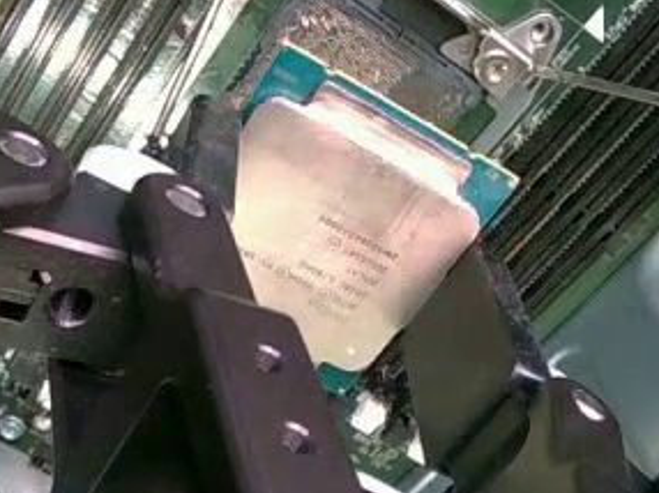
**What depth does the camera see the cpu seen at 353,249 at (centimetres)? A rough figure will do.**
The depth is 15 centimetres.

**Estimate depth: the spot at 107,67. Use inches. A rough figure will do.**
That's 9 inches.

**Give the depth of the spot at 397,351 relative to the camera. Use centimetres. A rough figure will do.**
Looks like 26 centimetres.

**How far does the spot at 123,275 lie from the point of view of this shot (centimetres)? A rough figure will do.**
Somewhere near 10 centimetres.

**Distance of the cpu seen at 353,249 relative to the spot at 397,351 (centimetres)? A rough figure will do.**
11 centimetres

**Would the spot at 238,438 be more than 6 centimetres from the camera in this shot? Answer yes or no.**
Yes

